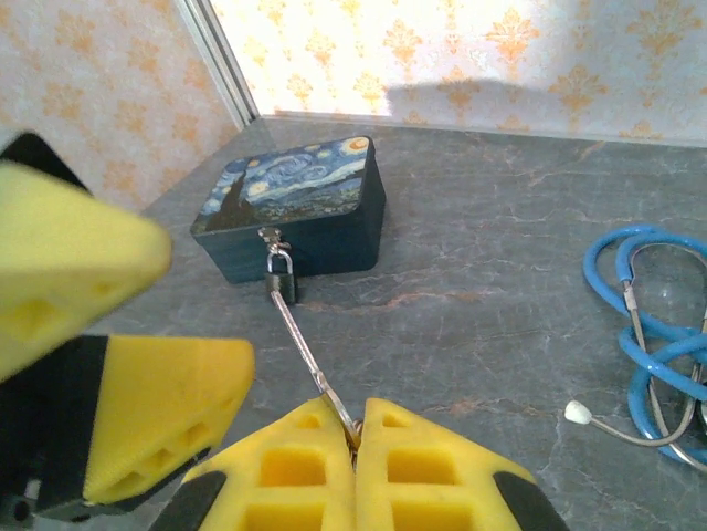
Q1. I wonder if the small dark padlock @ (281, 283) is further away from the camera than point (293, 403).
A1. yes

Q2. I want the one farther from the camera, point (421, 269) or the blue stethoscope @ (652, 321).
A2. point (421, 269)

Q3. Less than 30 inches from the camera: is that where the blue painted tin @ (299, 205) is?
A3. yes

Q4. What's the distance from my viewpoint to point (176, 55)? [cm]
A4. 70.3 centimetres

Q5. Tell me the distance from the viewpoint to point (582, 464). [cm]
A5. 25.5 centimetres

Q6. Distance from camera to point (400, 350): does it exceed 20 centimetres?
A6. yes

